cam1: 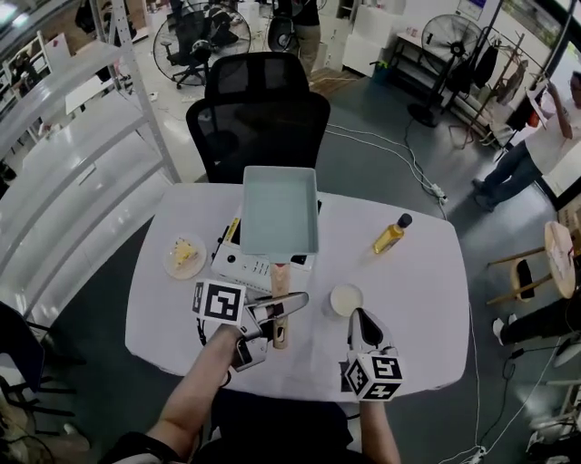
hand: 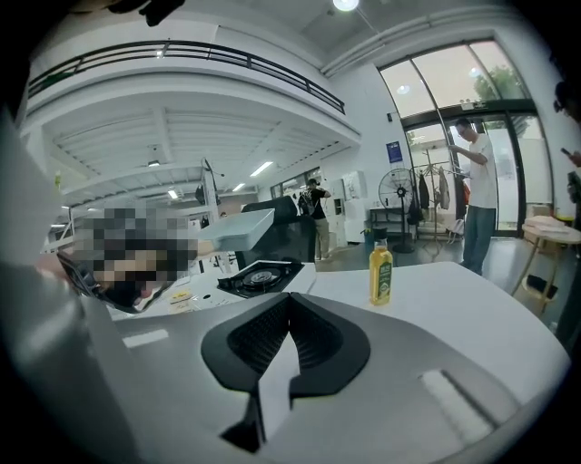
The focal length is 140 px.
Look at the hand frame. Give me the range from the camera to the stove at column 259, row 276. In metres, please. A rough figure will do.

0.4 m.

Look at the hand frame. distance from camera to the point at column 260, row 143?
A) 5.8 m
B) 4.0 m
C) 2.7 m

C)

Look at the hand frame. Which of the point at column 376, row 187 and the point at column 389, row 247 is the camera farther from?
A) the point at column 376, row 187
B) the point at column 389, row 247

A)

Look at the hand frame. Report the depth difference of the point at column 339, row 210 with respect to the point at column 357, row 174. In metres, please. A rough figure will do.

0.4 m.

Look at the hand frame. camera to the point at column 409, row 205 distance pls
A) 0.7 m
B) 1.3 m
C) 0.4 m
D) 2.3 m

D)

